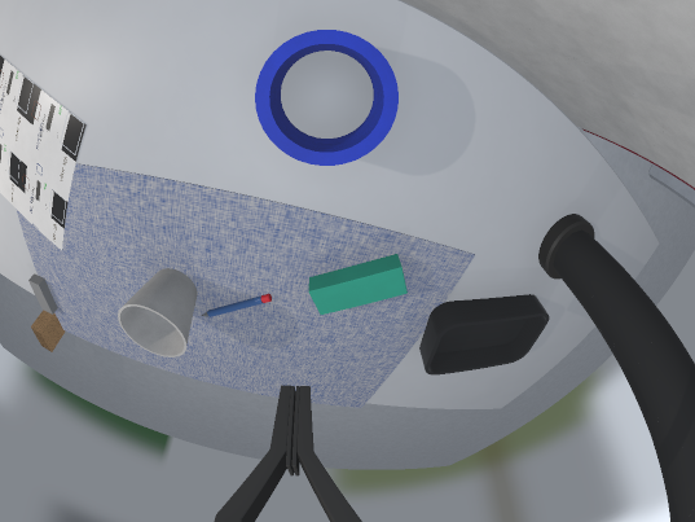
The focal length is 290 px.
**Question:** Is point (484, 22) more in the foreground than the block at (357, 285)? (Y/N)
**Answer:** N

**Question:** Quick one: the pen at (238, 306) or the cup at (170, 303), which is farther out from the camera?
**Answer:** the pen

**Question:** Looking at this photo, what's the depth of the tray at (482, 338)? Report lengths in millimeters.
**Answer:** 400 millimeters

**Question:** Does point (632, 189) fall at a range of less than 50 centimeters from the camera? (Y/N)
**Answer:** N

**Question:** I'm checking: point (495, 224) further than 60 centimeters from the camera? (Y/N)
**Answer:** N

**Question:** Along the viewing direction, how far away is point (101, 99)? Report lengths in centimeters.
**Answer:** 17.3 centimeters

